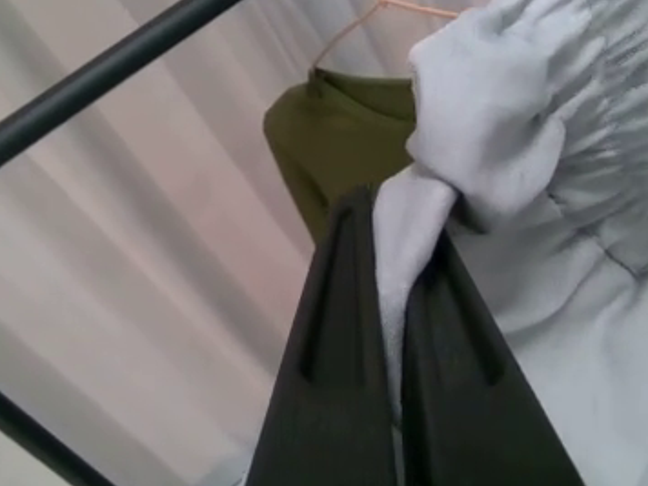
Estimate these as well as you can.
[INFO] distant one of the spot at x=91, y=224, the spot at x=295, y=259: the spot at x=295, y=259
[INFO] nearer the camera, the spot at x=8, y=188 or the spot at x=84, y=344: the spot at x=8, y=188
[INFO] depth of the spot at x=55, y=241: 114.9cm
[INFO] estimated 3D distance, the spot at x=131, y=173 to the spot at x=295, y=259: 43.7cm
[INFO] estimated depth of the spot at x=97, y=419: 131.4cm
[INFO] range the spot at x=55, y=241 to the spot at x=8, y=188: 13.4cm
